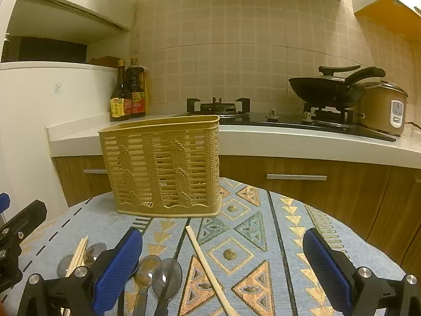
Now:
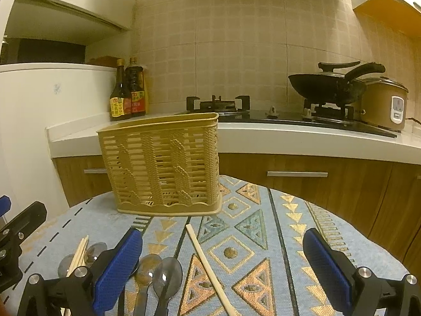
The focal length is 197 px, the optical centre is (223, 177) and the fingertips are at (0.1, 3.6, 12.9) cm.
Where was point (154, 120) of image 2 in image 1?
[155, 121]
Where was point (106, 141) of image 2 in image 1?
[107, 142]
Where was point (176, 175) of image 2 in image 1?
[176, 176]
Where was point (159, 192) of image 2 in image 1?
[159, 193]
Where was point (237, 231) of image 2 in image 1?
[237, 232]
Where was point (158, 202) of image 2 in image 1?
[158, 203]
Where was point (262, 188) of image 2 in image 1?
[261, 191]
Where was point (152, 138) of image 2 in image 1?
[153, 139]
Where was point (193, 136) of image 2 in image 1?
[194, 138]
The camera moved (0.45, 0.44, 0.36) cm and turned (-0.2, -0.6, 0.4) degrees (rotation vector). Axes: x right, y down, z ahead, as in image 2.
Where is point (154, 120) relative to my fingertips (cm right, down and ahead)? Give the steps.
Match in image 1: (155, 121)
Lens distortion: small
Without the rotation = (155, 121) rotated by (0.2, 0.6, -0.4) degrees = (157, 121)
Disparity in x = 157 - 154 = 3 px, too small to triangulate
Depth by eye ~ 30.4 cm
Right of the camera ~ -11.6 cm
Down from the camera ~ -9.6 cm
From the fingertips = (right, down, depth) - fingertips = (-11.6, -9.6, 30.4) - (0.1, 3.6, 12.9) = (-11.7, -13.2, 17.5) cm
Between the fingers? no
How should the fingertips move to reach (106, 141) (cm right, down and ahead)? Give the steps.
Match in image 1: (107, 142)
Lens distortion: too large to triangulate
Depth by eye ~ 25.3 cm
Right of the camera ~ -17.6 cm
Down from the camera ~ -5.4 cm
From the fingertips = (right, down, depth) - fingertips = (-17.6, -5.4, 25.3) - (0.1, 3.6, 12.9) = (-17.7, -9.0, 12.4) cm
Between the fingers? no
